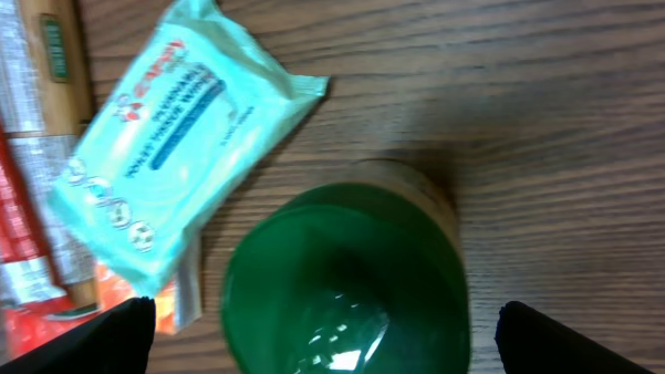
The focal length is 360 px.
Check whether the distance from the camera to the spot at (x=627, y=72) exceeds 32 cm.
Nope.
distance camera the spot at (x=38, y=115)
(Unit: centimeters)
~18.0 cm.
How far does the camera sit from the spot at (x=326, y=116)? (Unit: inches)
~6.6 in.
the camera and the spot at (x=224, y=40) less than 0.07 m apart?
Nope.
